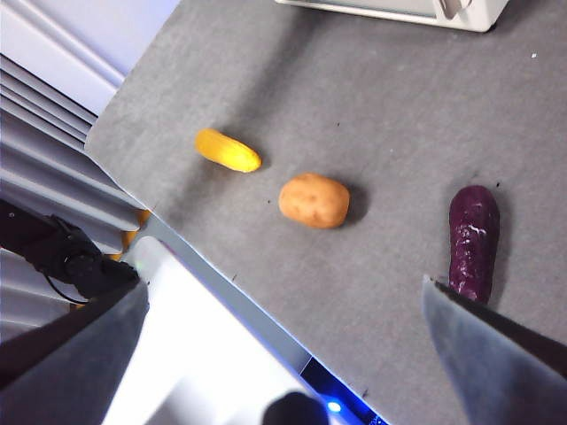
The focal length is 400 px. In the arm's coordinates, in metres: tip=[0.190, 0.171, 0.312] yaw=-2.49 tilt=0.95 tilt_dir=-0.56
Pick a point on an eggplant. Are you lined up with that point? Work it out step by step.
Eggplant: at (473, 210)
Spot straight below the gripper: (432, 380)
Offset right in the image ~ 0.067 m
Offset up in the image ~ 0.140 m
Image right, in the arm's axes = (cos(yaw), sin(yaw)) = (cos(-2.49), sin(-2.49)) = (-0.795, -0.606)
Image up, in the arm's axes = (-sin(yaw), cos(yaw)) = (0.606, -0.795)
Move = offset right * image right + offset up * image up = 0.067 * (-0.795, -0.606) + 0.140 * (0.606, -0.795) = (0.032, -0.152) m
Goal = tip + move = (0.190, 0.171) + (0.032, -0.152) = (0.222, 0.019) m
Distance to move = sqrt(0.032**2 + (-0.152)**2) = 0.155 m
Lined up (within 0.02 m)? 0.155 >= 0.02, so no
